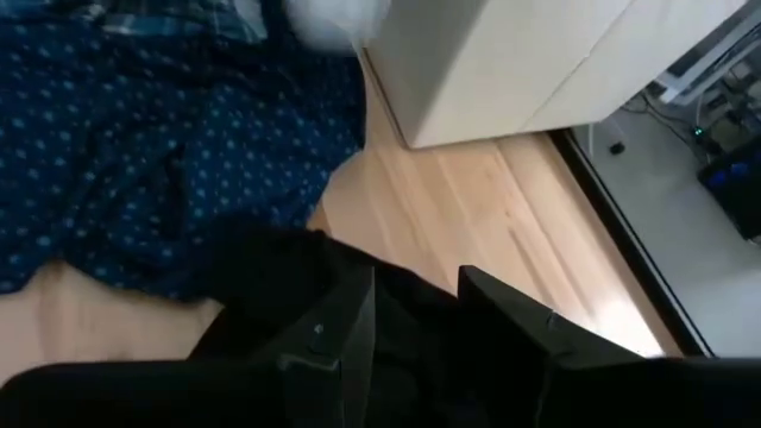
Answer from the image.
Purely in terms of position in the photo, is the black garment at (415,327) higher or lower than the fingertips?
lower

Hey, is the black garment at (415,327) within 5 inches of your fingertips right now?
nope

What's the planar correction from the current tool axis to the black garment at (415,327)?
0.3 inches to the right / 4.3 inches down

